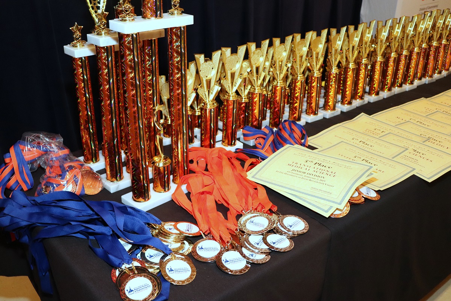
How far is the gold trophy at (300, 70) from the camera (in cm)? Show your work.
Edge pixels: (306, 32), (294, 120)
True span: about 30.2 cm
Span in pixels = sqrt((306 - 294)^2 + (120 - 32)^2) = 89 px
Focal length: about 390 px
Distance = focal length * true span / span in pixels = 390 * 30.2 / 89 = 132.3 cm
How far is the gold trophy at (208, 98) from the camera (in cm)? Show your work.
Edge pixels: (203, 54), (210, 148)
True span: about 26.0 cm
Span in pixels = sqrt((210 - 203)^2 + (148 - 54)^2) = 94 px
Distance = focal length * true span / span in pixels = 390 * 26.0 / 94 = 107.9 cm
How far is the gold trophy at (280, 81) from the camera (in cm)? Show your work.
Edge pixels: (279, 38), (272, 127)
True span: about 29.3 cm
Span in pixels = sqrt((279 - 272)^2 + (127 - 38)^2) = 89 px
Distance = focal length * true span / span in pixels = 390 * 29.3 / 89 = 128.4 cm
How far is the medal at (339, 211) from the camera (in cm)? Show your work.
Edge pixels: (330, 216), (349, 204)
True span: about 5.3 cm
Span in pixels = sqrt((349 - 330)^2 + (216 - 204)^2) = 22 px
Distance = focal length * true span / span in pixels = 390 * 5.3 / 22 = 94.0 cm
